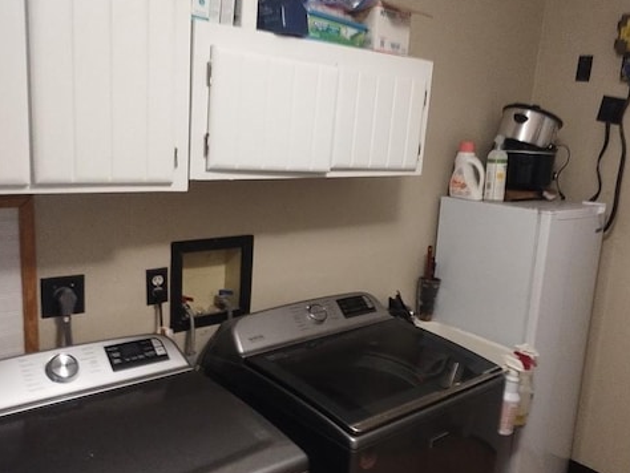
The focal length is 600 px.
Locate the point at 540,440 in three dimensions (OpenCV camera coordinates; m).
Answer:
(0.93, 0.84, 2.38)

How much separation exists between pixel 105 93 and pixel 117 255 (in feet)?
1.78

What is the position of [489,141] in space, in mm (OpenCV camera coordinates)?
(774, -419, 2641)

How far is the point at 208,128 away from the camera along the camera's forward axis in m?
1.44

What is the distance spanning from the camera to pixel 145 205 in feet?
5.57

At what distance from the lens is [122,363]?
5.02 ft

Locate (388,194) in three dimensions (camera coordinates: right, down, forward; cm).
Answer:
(28, -16, 231)

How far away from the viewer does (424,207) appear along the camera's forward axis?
245 cm

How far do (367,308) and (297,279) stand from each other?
27 cm

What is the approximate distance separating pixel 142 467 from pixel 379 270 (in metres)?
1.35

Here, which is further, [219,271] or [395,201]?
[395,201]

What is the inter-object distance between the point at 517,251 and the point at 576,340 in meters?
0.58

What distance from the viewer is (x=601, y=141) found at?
2.61 metres

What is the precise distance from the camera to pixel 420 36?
7.47ft

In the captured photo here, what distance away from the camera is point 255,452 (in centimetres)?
126

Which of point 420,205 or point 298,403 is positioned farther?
point 420,205

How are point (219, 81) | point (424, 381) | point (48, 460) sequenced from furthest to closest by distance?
1. point (424, 381)
2. point (219, 81)
3. point (48, 460)

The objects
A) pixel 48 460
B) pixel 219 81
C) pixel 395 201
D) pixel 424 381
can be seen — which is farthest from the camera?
pixel 395 201

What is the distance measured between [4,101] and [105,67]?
20cm

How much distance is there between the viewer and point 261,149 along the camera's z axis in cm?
153

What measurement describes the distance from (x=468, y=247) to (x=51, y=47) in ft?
5.47

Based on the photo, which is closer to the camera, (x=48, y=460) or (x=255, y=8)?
(x=48, y=460)

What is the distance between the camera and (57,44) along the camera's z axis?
1184 millimetres
